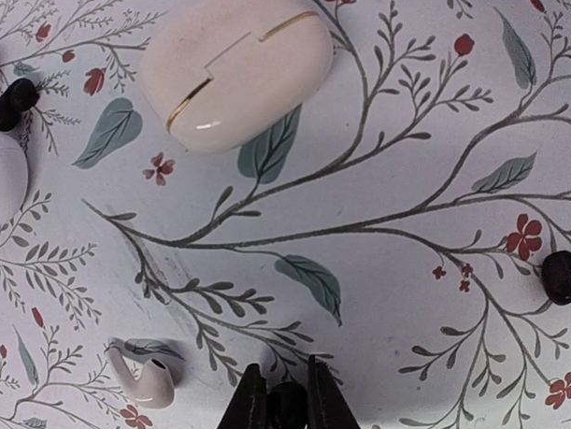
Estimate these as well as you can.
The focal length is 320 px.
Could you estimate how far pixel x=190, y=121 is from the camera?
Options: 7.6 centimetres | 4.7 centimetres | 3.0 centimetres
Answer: 7.6 centimetres
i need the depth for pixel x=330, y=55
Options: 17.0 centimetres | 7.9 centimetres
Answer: 7.9 centimetres
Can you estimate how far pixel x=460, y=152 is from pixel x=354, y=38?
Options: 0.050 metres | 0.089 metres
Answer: 0.050 metres
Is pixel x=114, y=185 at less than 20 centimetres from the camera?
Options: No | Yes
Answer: Yes
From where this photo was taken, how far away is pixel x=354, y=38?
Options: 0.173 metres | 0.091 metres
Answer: 0.091 metres
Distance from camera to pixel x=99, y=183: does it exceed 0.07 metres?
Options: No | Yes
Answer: Yes
